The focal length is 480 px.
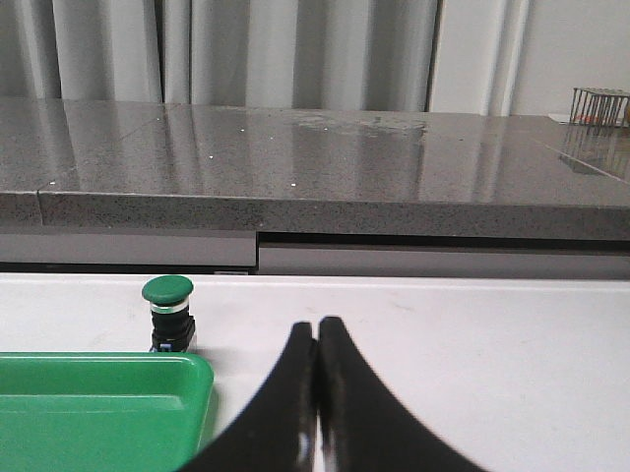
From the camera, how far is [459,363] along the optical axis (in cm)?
43.5

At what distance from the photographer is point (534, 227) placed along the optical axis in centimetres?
54.4

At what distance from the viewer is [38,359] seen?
1.236ft

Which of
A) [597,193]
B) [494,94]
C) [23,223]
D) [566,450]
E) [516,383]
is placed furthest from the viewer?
[494,94]

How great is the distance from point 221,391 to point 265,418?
338 millimetres

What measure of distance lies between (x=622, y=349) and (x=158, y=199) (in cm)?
48.4

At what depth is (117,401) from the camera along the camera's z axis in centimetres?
37.5

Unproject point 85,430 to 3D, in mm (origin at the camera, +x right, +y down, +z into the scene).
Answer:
(-162, 147, 349)

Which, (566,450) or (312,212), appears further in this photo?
(312,212)

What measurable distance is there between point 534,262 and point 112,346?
46.9cm

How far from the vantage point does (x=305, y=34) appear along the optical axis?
1.060 m

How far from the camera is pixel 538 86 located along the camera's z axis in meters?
1.093

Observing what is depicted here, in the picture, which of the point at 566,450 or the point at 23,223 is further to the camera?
the point at 23,223

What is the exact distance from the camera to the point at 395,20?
1064mm

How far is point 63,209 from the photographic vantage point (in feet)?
1.705

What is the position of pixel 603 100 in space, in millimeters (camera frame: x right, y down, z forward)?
(587, -249, 983)

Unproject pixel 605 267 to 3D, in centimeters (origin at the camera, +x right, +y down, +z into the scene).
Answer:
(35.1, 5.2, 58.5)

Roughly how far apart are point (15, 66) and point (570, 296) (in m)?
1.153

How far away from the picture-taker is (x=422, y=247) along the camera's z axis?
1.867 feet

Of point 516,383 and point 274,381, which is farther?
point 516,383

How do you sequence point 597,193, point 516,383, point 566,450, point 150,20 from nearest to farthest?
point 566,450
point 516,383
point 597,193
point 150,20

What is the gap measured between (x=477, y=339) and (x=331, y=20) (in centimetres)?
83.8

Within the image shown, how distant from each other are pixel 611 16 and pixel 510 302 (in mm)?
846
